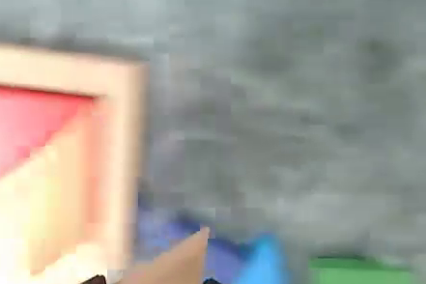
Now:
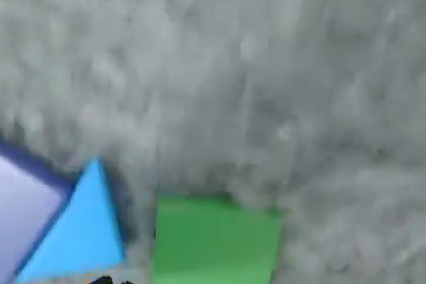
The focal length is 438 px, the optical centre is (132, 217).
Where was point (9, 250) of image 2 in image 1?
out of view
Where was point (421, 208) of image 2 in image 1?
out of view
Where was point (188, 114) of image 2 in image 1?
[343, 201]
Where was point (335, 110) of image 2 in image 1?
out of view
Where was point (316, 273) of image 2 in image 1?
out of view
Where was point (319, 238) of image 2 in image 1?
out of view
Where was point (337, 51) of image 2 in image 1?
out of view
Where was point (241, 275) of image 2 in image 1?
out of view
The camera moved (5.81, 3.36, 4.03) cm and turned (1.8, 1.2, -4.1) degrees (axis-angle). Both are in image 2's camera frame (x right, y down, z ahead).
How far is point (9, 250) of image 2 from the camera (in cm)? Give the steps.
Same point in image 1: out of view, so can't triangulate
Estimated depth ≈ 13.4 cm
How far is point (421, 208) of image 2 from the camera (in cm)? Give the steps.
Same point in image 1: out of view, so can't triangulate
Estimated depth ≈ 13.1 cm
